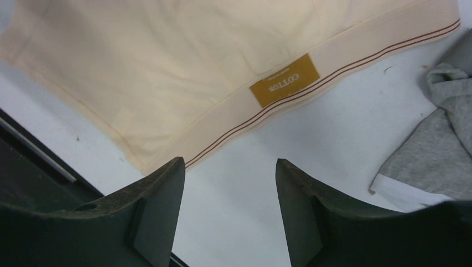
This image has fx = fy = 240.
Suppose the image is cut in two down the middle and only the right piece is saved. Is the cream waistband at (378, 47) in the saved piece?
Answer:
yes
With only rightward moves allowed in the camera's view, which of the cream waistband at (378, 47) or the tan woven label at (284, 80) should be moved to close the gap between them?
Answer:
the tan woven label
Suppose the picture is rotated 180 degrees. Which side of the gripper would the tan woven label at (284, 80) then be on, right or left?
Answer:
left
